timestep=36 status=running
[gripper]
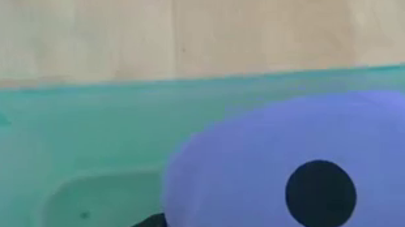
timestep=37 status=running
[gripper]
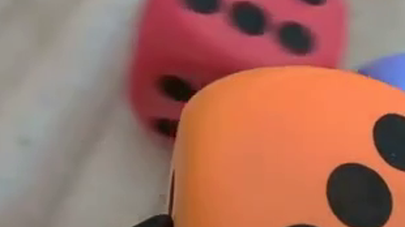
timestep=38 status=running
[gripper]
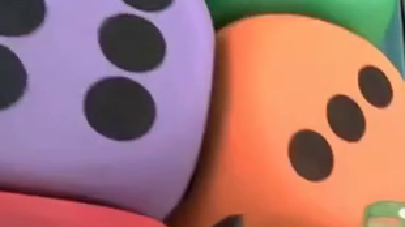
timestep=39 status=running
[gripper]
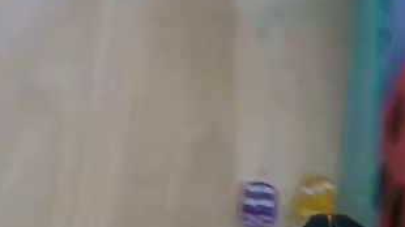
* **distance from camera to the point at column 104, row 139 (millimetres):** 196
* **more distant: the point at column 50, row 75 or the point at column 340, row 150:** point at column 50, row 75
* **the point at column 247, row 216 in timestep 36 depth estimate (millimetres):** 92
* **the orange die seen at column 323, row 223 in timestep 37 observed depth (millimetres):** 85
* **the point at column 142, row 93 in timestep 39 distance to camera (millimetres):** 215
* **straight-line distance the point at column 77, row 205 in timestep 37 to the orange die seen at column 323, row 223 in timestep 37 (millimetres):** 141
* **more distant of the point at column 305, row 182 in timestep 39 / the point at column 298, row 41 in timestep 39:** point at column 298, row 41 in timestep 39
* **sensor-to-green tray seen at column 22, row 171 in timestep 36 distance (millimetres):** 197
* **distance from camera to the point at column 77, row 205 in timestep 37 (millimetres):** 200
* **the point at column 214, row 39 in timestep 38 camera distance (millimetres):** 129
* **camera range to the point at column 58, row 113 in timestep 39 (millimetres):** 207
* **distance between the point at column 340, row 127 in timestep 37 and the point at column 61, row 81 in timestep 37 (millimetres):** 168
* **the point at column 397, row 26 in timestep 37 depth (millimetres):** 301
